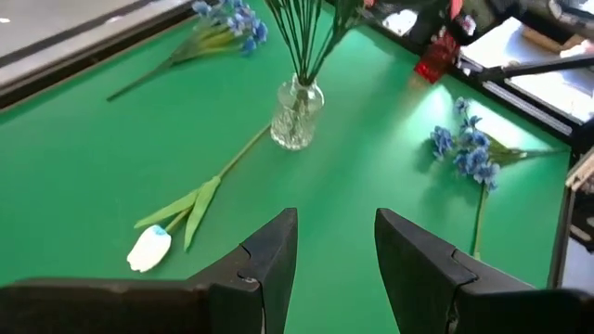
the long leaf near x=184, y=202 forward separation from the gripper tips along the gripper's pointing direction = 23.3 cm
fingertips → the stem near x=263, y=131 = 35.9 cm
the long leaf near x=184, y=202 left or right of hand = left
